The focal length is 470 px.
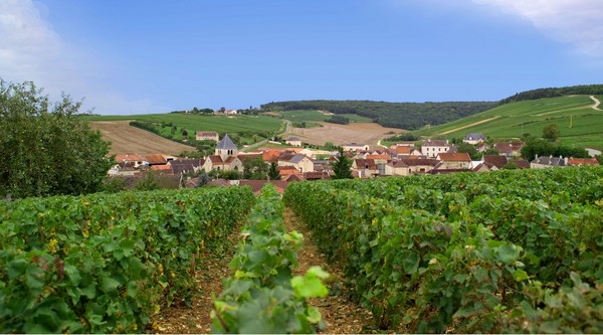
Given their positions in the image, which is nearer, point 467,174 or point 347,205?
point 347,205

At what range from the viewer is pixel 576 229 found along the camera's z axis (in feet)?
19.0

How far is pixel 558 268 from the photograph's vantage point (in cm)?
610

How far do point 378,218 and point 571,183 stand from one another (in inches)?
557

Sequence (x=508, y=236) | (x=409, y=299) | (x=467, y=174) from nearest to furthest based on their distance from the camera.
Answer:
1. (x=409, y=299)
2. (x=508, y=236)
3. (x=467, y=174)

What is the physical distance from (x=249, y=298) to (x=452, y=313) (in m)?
3.17

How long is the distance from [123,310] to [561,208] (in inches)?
284

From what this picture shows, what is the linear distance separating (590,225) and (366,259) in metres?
3.46

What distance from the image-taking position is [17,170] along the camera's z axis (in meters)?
26.1

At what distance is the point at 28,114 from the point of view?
28.0 m

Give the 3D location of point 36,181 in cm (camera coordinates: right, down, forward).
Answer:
(-1534, 81, 2720)

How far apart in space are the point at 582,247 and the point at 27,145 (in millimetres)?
28815

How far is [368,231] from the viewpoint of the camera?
8.23 meters

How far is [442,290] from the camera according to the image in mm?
4969

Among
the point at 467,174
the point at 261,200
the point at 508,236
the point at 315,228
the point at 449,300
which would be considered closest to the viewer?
the point at 449,300

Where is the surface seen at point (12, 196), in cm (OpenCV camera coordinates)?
(-1592, 161, 2588)

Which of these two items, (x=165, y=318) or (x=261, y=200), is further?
(x=261, y=200)

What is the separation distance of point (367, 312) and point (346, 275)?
4.95 feet

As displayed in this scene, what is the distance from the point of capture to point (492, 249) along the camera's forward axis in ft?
14.7

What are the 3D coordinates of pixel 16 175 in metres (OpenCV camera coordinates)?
(-15.64, 0.44, 25.78)

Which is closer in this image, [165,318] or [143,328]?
[143,328]

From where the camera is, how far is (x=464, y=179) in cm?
2275

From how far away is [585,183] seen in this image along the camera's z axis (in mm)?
18703
